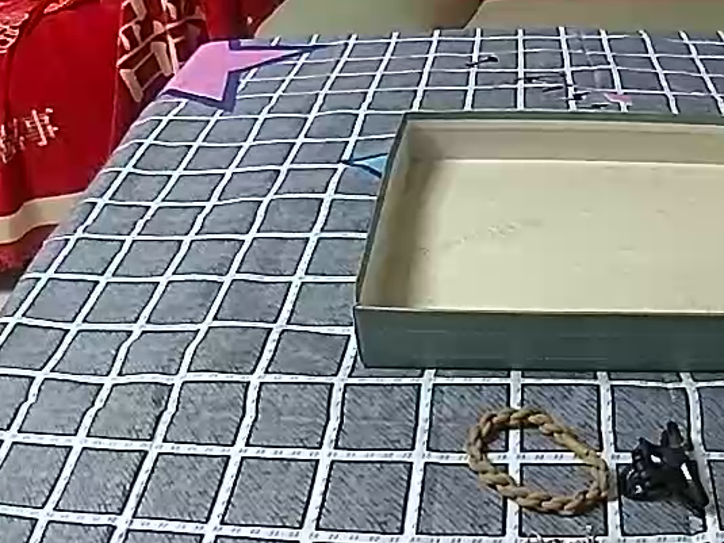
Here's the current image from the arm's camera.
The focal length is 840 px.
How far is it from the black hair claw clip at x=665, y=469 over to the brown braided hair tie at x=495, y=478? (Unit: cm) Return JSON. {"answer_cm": 7}
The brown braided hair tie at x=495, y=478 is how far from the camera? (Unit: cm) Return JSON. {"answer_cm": 33}
